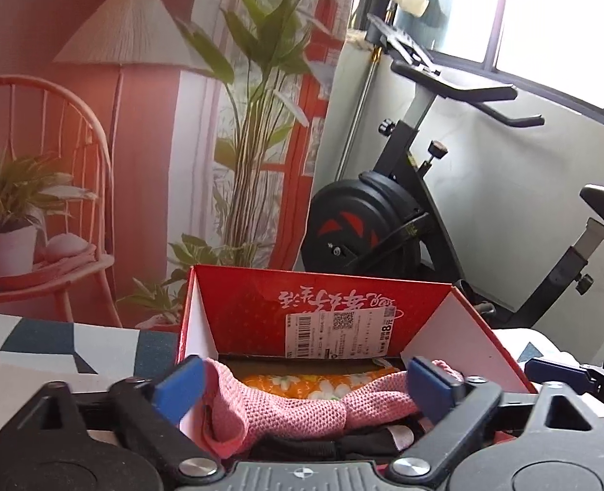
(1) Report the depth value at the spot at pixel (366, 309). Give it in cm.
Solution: Close to 40.6 cm.
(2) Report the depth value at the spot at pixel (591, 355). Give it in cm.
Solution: Close to 86.4 cm.
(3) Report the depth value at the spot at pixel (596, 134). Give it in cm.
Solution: Close to 77.2 cm.
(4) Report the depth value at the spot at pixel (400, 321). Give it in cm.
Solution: Close to 42.2 cm.
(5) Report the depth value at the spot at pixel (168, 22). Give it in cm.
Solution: Close to 49.2 cm.
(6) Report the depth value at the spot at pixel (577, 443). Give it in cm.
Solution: Close to 5.2 cm.
